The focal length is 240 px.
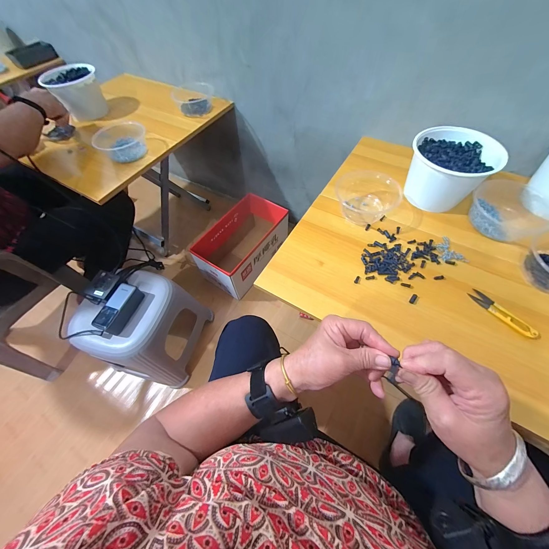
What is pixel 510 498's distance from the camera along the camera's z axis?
184 mm

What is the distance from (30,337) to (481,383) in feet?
4.149

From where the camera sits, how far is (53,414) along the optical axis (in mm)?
757

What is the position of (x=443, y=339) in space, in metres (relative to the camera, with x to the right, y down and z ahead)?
(0.270, 0.104, 0.379)

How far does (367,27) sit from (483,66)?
254mm

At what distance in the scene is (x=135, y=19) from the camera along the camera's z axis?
0.809 metres

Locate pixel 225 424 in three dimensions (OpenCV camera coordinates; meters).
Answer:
(-0.056, 0.170, 0.271)

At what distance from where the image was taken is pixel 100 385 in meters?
0.793

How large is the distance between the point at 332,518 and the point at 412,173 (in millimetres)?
579

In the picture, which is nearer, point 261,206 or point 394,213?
point 394,213

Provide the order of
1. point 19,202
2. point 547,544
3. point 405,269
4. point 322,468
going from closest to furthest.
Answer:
point 547,544 < point 322,468 < point 405,269 < point 19,202

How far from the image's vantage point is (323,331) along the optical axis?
26.2cm

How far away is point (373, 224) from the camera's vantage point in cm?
51.3

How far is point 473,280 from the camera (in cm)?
43.1

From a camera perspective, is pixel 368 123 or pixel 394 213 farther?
pixel 368 123

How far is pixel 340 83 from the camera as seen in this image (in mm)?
631

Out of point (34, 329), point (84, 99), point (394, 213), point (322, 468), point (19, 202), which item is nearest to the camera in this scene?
point (322, 468)

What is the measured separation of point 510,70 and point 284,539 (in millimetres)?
781

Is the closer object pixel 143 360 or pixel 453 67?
pixel 453 67

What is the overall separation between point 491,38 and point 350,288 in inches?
20.92

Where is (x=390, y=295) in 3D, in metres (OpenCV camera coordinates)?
(0.208, 0.039, 0.429)

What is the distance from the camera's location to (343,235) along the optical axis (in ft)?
1.669

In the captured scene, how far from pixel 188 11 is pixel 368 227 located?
82.3 centimetres
